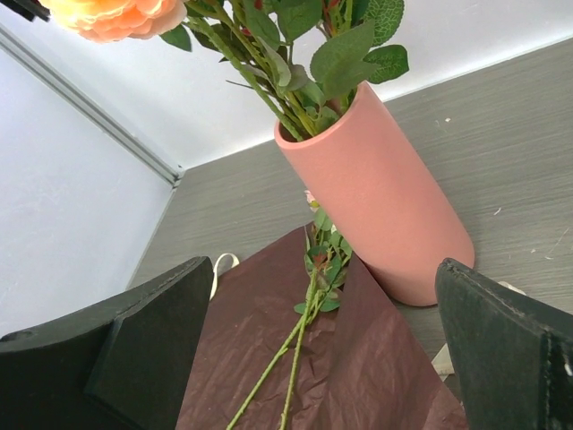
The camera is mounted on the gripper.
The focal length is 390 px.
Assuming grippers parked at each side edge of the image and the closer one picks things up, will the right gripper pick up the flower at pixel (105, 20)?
no
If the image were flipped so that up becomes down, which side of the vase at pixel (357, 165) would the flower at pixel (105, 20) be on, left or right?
left
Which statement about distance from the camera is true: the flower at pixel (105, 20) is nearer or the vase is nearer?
the flower is nearer
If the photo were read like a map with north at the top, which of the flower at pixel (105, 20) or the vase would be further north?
the flower
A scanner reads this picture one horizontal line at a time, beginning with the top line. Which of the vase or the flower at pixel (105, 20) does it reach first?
the flower
